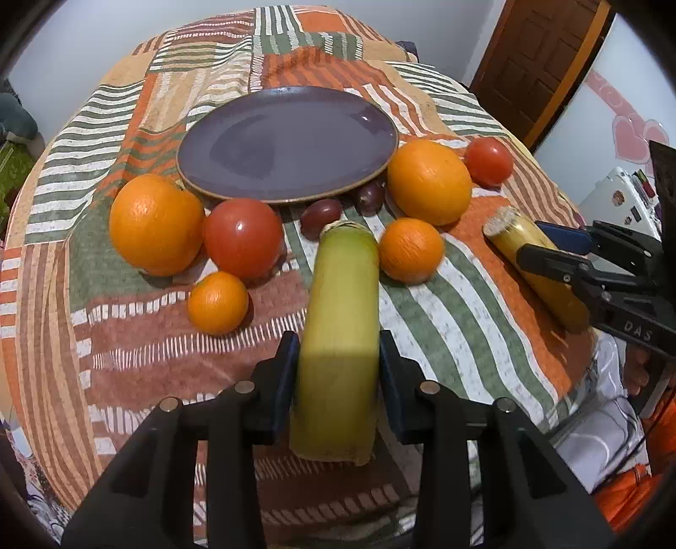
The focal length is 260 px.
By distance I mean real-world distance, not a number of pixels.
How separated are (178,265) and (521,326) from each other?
20.6 cm

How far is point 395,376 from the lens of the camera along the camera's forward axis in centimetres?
8.4

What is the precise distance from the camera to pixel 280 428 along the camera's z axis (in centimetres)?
6.9

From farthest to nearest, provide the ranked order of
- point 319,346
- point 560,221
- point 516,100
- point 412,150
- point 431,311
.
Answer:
point 516,100
point 560,221
point 412,150
point 431,311
point 319,346

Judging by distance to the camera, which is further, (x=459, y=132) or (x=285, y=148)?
(x=459, y=132)

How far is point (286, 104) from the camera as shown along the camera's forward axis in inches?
8.84

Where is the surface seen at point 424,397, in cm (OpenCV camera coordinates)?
(2.6, 3.9, 7.1)

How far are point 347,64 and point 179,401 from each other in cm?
42.7

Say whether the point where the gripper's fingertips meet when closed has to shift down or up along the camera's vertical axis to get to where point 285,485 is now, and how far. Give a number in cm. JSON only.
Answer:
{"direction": "down", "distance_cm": 6.1}

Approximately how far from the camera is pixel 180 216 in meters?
0.119

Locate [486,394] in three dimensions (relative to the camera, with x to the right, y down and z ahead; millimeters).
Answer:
(76, 63, 109)

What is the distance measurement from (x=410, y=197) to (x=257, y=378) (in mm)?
132

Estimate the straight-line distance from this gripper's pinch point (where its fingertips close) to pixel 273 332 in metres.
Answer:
0.034

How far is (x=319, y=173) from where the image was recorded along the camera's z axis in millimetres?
180

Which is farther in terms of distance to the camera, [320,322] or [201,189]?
[201,189]

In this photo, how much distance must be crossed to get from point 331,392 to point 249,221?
0.089 metres

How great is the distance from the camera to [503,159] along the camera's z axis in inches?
7.38

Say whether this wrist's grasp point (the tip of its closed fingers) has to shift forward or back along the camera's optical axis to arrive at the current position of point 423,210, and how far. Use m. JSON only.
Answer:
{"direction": "forward", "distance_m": 0.026}

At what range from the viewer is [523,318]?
0.131 metres

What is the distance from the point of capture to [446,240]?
0.166 metres

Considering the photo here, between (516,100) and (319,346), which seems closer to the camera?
(319,346)

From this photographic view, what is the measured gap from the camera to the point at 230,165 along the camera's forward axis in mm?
177

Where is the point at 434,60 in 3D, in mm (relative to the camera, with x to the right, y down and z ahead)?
(696, -1562, 1343)

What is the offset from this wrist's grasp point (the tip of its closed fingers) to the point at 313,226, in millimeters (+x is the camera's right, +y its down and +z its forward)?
(-15, -62, 21)

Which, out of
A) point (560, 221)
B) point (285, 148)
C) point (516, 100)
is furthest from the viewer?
point (516, 100)

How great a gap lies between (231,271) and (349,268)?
2.42 inches

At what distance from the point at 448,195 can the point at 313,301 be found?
10.7 centimetres
